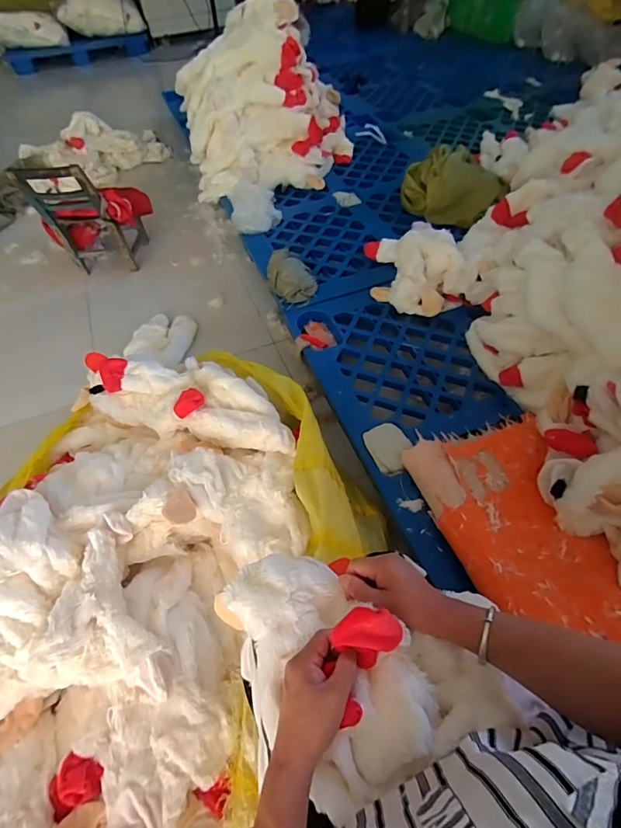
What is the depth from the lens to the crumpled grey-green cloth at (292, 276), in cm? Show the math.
Edges: (270, 256), (311, 298)
True size across the view ≈ 19.1 cm
Size in pixels = √((311 - 270)² + (298 - 256)²) = 59 px
Focal length ≈ 440 px
Distance from the camera = focal length × true size / size in pixels = 440 × 19.1 / 59 = 142.4 cm
